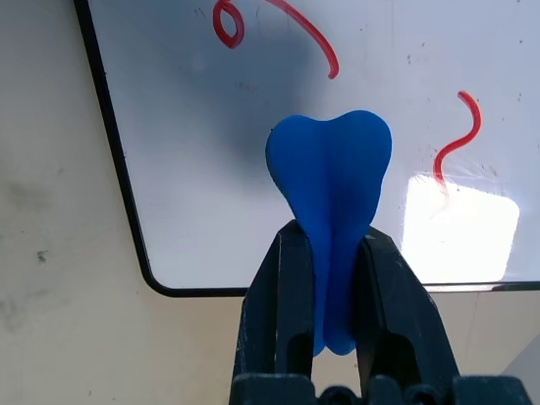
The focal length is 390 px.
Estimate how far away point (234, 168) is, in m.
0.17
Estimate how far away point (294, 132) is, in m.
0.10
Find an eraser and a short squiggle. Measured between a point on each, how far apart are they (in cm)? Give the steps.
Eraser: at (329, 183), depth ≈ 10.5 cm
Short squiggle: at (474, 126), depth ≈ 16.6 cm
Gap across the image ≈ 7.3 cm
Depth gap = 16.6 − 10.5 = 6.1 cm
Straight-line distance = √(gap across the image² + depth gap²) = √(7.3² + 6.1²) = 9.5 cm
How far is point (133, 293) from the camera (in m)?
0.19
